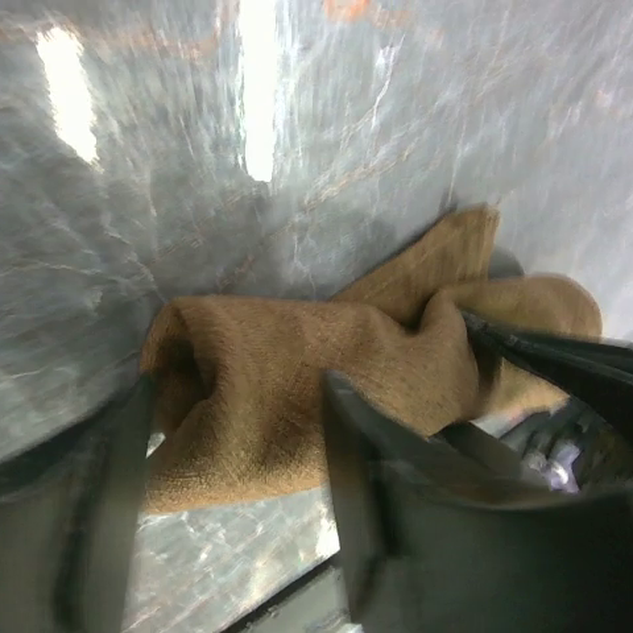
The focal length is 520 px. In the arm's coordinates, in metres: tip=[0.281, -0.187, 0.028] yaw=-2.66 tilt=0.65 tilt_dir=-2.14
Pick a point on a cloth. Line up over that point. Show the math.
Cloth: at (236, 363)
Going straight down, the gripper lands at: (236, 383)
Offset right in the picture ≈ -0.002 m
Offset up in the picture ≈ 0.010 m
Picture right, in the arm's axes = (cos(yaw), sin(yaw)) = (cos(-2.66), sin(-2.66)) = (-0.886, -0.463)
Picture up, in the arm's axes = (-sin(yaw), cos(yaw)) = (0.463, -0.886)
Move = offset right × picture right + offset up × picture up = -0.002 × (-0.886, -0.463) + 0.010 × (0.463, -0.886) = (0.006, -0.008) m
New position = tip + move = (0.281, -0.187) + (0.006, -0.008) = (0.287, -0.195) m
Length of the move = √(0.006² + (-0.008)²) = 0.010 m
Lined up before the move (within 0.02 m)? 0.010 < 0.02, so yes
